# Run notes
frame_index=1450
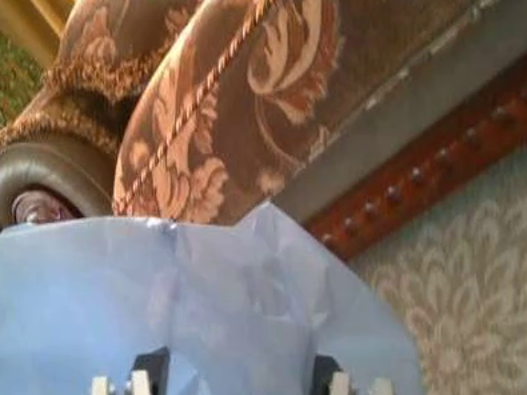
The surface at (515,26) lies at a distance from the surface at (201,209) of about 44.6 cm.
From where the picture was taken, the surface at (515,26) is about 59.3 cm away.
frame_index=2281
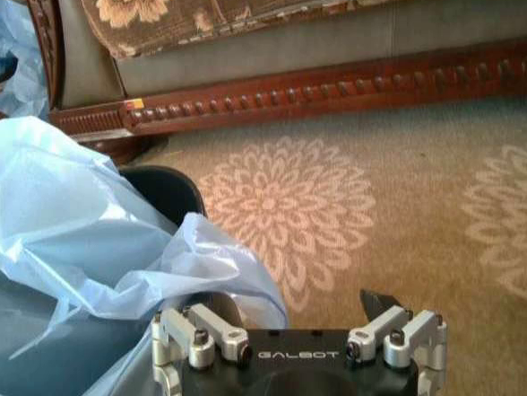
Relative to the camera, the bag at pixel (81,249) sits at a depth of 21.8 cm.
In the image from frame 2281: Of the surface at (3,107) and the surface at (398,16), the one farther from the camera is the surface at (3,107).
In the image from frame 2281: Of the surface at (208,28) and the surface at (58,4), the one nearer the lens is the surface at (208,28).
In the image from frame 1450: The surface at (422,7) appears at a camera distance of 50.9 cm.
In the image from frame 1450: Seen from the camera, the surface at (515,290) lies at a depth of 62.5 cm.
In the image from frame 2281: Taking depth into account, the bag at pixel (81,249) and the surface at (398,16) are 61.5 cm apart.
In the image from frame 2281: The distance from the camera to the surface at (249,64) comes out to 68.5 cm.
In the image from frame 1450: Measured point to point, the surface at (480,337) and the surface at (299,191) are 29.8 cm apart.
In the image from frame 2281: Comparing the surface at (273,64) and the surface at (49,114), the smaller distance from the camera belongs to the surface at (273,64).
